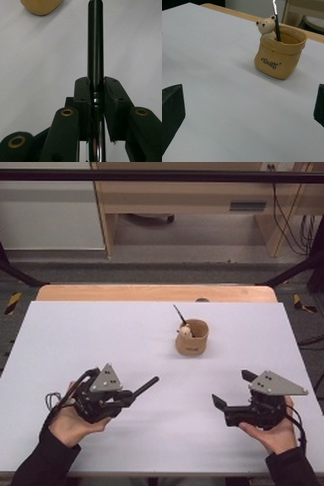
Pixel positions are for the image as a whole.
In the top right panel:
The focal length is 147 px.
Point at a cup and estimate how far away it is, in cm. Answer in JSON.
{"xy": [279, 53], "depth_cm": 24.4}
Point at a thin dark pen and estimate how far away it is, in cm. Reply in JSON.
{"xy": [277, 31], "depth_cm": 27.3}
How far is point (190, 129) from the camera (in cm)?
20.7
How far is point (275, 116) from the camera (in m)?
0.22
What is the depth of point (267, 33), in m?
0.24
